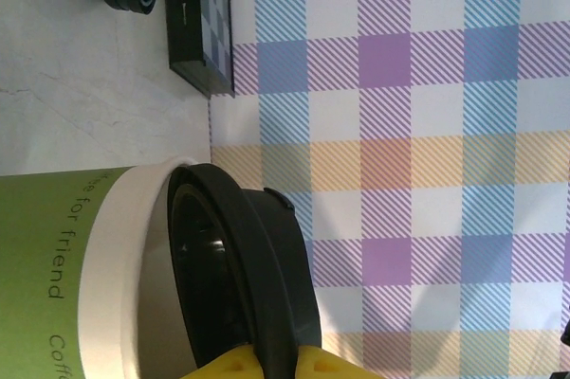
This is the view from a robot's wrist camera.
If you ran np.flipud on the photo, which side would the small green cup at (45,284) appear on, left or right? left
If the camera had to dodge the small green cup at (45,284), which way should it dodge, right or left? right
